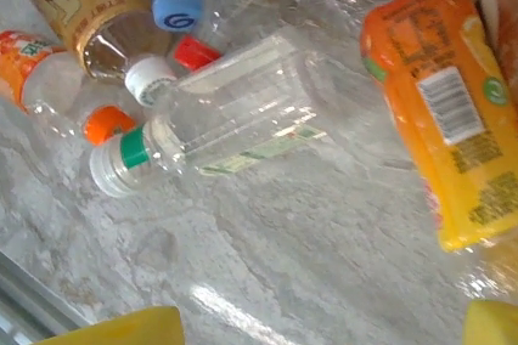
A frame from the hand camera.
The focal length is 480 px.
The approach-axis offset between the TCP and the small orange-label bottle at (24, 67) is 25cm.
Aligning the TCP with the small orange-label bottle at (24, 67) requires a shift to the left.
